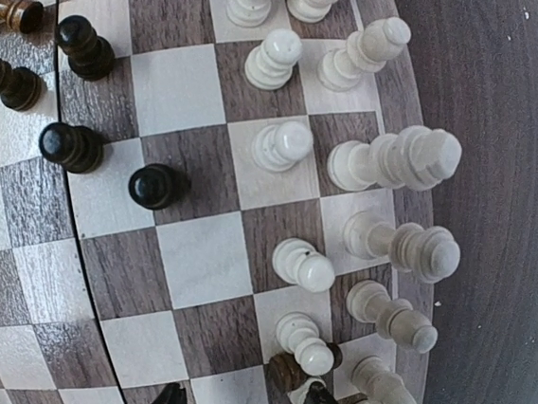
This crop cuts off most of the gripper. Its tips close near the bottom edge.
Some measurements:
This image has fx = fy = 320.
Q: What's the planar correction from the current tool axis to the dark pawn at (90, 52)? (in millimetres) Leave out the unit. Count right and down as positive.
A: -47, -102
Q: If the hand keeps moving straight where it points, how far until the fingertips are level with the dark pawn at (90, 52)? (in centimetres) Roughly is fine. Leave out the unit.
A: 3
